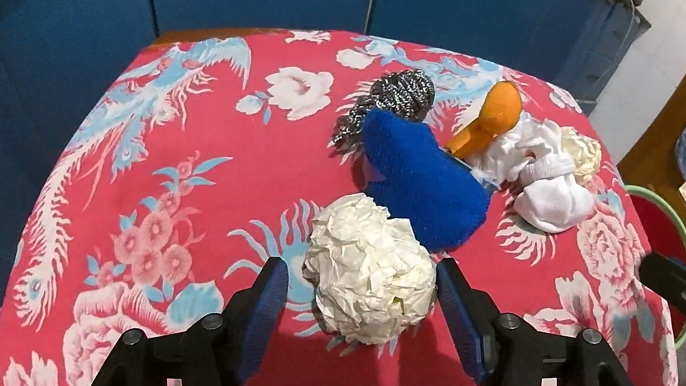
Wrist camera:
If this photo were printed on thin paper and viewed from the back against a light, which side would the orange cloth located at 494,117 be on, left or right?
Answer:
Left.
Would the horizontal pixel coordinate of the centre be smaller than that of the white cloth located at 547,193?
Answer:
Yes.
